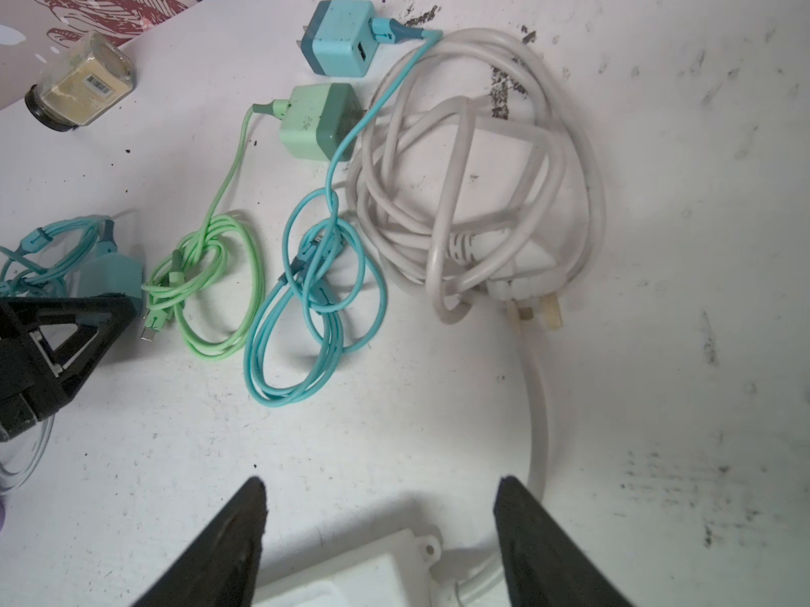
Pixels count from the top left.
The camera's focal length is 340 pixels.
<question>Report the depth value at the white power strip at 381,574. (in cm) Answer in JSON.</question>
<answer>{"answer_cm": 13.7}</answer>
<question>To center the white power strip at 381,574 on the gripper's axis, what sideways and vertical motion is required? (in cm) Answer in JSON. Positive means right and down.</question>
<answer>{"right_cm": 0.1, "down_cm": 6.7}</answer>
